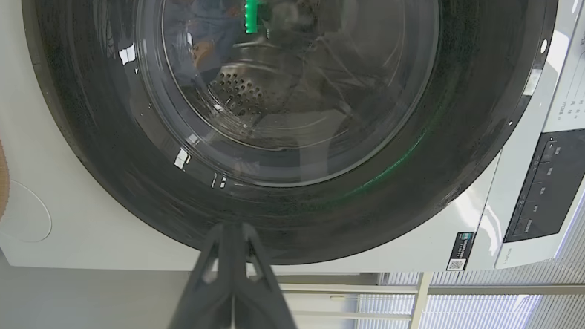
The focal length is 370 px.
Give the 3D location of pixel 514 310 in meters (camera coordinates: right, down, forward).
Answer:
(0.863, 0.571, 1.525)

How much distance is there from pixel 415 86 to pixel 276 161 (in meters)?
0.17

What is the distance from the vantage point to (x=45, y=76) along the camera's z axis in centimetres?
32.6

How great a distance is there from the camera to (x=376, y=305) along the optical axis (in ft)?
4.97

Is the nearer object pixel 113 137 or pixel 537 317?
pixel 113 137

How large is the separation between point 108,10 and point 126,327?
2.915 feet

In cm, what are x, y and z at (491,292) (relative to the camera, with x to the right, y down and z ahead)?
(74.9, 49.1, 148.1)

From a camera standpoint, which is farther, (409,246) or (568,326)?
(568,326)

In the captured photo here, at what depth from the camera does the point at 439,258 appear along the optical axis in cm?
46.8

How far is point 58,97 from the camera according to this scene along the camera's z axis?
33.6 cm

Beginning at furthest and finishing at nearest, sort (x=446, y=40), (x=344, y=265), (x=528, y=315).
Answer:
(x=528, y=315), (x=344, y=265), (x=446, y=40)

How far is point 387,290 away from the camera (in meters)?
1.47

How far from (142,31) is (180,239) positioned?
9.21 inches

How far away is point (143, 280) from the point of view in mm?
1049

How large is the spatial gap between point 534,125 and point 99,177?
0.45 m

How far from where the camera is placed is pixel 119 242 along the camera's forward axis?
47.0 cm

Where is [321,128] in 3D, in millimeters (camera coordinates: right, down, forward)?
(32, -41, 423)

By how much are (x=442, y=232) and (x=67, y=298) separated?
0.69 m

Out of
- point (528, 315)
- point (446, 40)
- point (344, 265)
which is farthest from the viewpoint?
point (528, 315)

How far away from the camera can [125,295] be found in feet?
3.02

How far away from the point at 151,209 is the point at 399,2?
0.33 m

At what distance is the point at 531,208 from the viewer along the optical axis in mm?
435
